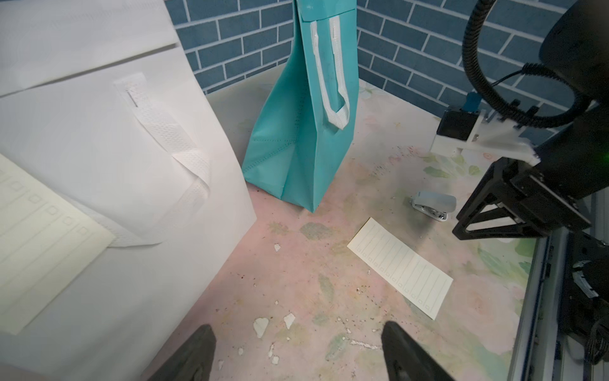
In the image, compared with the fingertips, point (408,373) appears lower.
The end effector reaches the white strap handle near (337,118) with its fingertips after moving 2 in right, 2 in up and 10 in forward.
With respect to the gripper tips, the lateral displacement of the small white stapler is 9 in right.
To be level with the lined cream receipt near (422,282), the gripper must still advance 6 in.
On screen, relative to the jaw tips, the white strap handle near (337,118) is higher.
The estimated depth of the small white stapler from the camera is 14 in.
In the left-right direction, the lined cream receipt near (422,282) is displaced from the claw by 7 in right.
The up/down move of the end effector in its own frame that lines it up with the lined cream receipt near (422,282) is 6 in down.
